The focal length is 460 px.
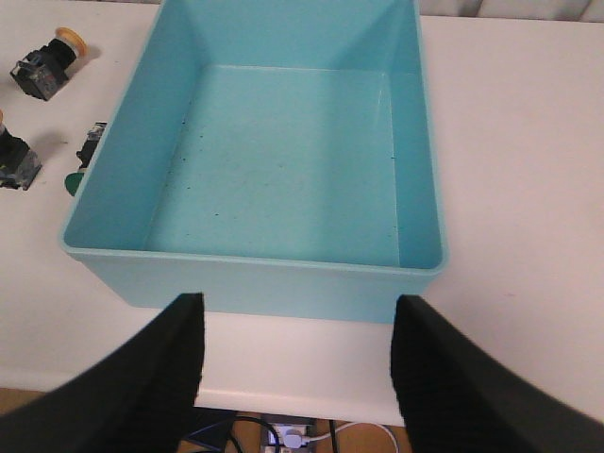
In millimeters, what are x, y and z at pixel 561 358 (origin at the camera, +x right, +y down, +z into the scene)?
(195, 106, 349)

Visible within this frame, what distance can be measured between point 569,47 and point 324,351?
1.543 ft

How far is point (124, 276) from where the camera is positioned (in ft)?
1.033

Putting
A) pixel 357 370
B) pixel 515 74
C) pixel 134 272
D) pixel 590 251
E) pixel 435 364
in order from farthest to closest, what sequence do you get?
1. pixel 515 74
2. pixel 590 251
3. pixel 357 370
4. pixel 134 272
5. pixel 435 364

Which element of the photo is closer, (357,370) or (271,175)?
(357,370)

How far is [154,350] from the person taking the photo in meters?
0.084

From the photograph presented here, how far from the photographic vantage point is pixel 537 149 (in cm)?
46.5

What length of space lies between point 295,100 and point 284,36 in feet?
0.226

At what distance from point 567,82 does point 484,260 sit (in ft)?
0.863

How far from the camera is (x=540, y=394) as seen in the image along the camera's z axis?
75 mm

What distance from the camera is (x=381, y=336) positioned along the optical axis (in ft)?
1.168

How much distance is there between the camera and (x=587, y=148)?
465mm

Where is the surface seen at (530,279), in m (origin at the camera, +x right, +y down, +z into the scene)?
(0.190, 0.053, 0.385)

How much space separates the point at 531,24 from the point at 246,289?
19.85 inches

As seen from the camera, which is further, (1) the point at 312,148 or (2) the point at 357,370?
(1) the point at 312,148

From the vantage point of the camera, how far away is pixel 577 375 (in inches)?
13.48

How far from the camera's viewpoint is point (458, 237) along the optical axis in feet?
1.338

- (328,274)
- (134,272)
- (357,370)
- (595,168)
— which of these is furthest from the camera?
(595,168)

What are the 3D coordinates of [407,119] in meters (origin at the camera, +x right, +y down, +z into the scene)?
(0.095, -0.084, 0.408)

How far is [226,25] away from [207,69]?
0.190ft

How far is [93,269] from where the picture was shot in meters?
0.306

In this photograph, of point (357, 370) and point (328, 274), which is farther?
point (357, 370)

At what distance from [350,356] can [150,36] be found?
315 millimetres
